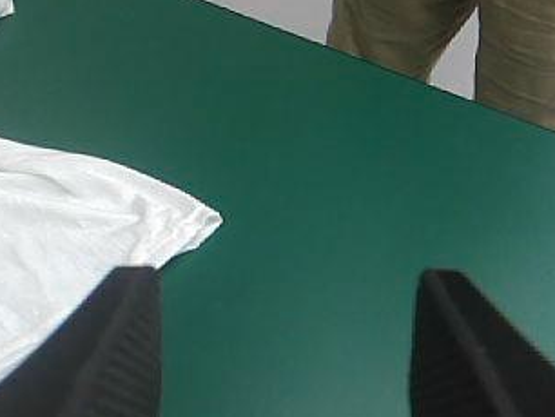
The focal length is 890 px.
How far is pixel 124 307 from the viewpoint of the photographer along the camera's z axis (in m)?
0.11

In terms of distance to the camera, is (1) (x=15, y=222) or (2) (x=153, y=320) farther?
(1) (x=15, y=222)

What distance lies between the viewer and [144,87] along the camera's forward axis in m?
0.77

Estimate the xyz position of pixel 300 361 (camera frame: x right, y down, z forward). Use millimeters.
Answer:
(15, 100, 610)

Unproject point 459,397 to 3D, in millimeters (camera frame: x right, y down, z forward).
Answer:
(19, 20, 99)

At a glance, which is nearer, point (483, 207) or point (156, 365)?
point (156, 365)

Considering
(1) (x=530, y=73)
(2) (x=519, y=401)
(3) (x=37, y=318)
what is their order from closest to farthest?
(2) (x=519, y=401) < (3) (x=37, y=318) < (1) (x=530, y=73)

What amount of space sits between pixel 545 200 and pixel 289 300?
221 mm

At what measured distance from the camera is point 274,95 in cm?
77.1

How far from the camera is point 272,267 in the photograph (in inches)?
25.85

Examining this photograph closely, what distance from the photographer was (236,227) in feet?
2.22

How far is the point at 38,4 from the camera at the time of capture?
844mm

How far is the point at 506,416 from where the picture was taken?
3.38 inches

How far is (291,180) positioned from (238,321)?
0.13 meters

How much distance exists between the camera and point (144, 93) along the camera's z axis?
769 mm

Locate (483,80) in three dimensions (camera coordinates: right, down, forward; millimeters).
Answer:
(238, -147, 1026)

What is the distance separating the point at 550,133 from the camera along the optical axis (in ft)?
2.46

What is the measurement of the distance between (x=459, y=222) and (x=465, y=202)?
0.02m

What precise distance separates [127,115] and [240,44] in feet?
0.44

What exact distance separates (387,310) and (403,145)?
15.9cm

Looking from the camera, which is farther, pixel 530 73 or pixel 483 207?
pixel 530 73

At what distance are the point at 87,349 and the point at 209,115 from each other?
0.66 metres

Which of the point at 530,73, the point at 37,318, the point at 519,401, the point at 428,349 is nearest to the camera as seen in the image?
the point at 519,401
